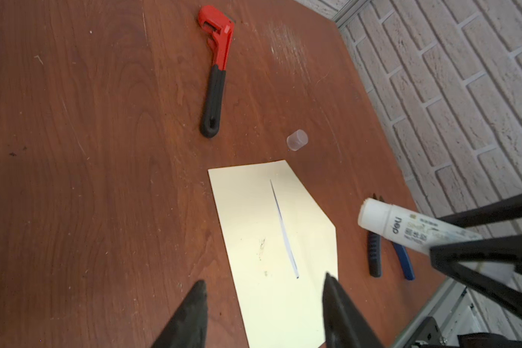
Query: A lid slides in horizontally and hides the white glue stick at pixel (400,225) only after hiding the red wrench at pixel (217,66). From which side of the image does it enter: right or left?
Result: left
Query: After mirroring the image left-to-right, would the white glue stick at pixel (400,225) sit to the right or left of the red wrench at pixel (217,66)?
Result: left
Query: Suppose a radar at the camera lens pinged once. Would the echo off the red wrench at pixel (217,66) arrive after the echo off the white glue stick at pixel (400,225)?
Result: yes
